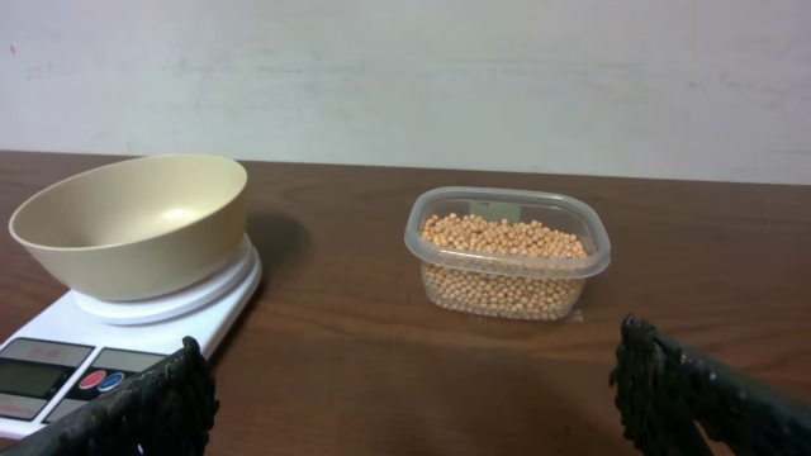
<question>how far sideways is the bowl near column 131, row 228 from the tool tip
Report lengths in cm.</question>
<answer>25.9 centimetres left</answer>
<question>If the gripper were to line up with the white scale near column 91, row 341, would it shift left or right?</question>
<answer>Left</answer>
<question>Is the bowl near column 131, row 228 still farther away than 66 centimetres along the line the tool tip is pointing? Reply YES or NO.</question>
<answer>NO</answer>
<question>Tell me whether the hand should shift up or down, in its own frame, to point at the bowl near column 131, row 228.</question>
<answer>Down</answer>
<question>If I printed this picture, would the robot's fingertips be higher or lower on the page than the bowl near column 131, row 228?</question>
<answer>Lower</answer>
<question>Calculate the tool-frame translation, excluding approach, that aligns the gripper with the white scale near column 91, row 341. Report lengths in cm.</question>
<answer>23.1 centimetres left and 13.2 centimetres down</answer>
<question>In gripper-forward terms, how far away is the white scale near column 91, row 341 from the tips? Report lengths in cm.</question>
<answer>Approx. 16.5 centimetres</answer>
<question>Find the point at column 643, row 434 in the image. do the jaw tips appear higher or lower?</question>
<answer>Higher</answer>
